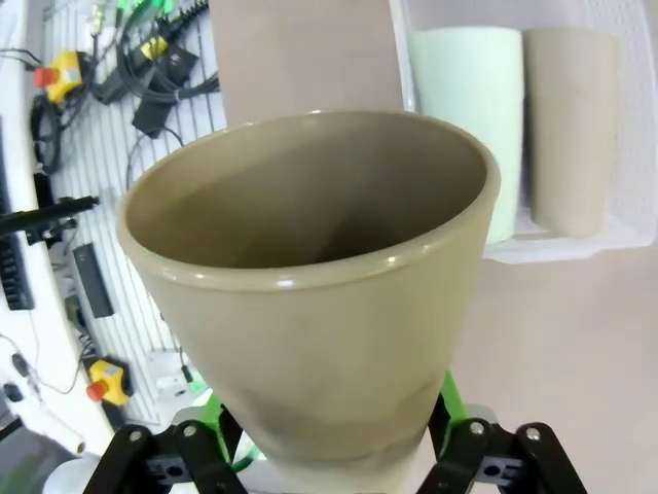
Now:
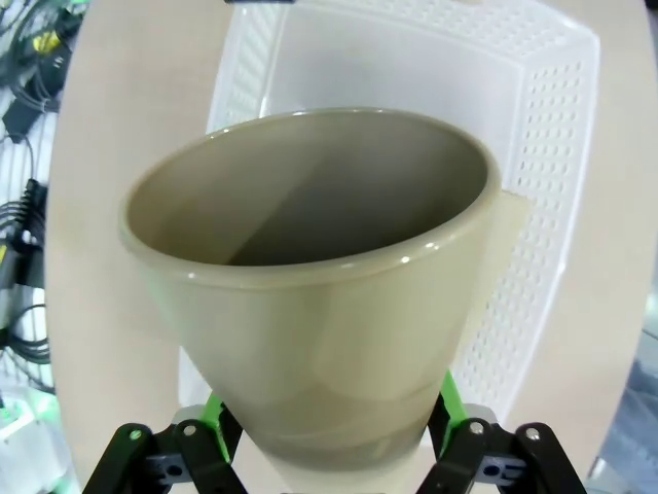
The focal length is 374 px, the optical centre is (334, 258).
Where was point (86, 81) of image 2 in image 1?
[238, 47]
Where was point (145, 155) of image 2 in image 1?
[318, 85]
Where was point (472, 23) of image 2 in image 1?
out of view
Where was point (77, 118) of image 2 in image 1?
[241, 77]
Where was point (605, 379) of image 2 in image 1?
out of view
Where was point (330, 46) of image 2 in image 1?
out of view
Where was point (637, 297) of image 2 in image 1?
out of view
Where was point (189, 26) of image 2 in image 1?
out of view
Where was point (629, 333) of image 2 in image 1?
out of view
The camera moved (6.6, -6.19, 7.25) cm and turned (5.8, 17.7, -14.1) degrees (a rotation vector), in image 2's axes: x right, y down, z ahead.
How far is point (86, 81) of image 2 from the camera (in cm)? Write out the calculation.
Same point in image 1: (238, 47)
Lens distortion: too large to triangulate
Depth ≈ 24.7 cm
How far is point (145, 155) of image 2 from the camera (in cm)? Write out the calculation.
Same point in image 1: (318, 85)
Lens distortion: too large to triangulate
Depth ≈ 25.8 cm
